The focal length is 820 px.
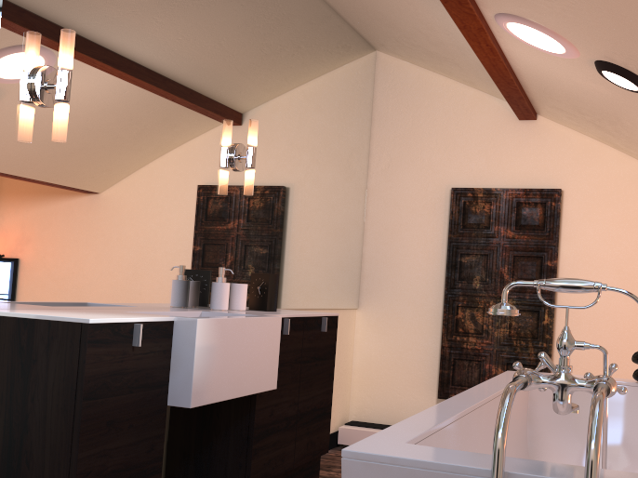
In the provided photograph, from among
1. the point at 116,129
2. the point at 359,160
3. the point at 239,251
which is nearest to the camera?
the point at 116,129

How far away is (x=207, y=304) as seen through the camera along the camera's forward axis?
11.2 ft

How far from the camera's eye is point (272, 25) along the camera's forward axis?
3.90 m

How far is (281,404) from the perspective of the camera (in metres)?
3.26

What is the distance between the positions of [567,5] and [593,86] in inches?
38.6

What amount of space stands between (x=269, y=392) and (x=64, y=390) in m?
1.15

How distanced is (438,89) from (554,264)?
1316mm

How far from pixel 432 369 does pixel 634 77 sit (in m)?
2.50

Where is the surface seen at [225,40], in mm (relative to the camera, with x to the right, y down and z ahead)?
(-392, -832, 3486)

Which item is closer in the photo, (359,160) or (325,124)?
(325,124)

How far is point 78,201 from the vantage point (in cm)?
261

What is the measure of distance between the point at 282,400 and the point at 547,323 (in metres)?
2.08

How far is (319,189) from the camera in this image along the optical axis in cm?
451

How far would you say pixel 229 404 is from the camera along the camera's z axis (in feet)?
10.1

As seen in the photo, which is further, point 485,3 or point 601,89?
point 601,89

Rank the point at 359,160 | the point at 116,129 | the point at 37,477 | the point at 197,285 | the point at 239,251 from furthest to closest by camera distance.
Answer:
the point at 359,160 > the point at 239,251 > the point at 197,285 > the point at 116,129 > the point at 37,477

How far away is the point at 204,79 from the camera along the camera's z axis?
10.9 feet

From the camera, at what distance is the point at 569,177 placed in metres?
4.82

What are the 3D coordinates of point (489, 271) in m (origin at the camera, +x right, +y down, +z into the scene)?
(1.01, 0.19, 4.88)

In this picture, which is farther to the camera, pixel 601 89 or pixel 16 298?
pixel 601 89

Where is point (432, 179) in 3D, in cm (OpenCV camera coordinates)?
(71, -37, 512)

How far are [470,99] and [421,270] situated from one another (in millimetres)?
1094

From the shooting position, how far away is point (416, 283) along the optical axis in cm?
510
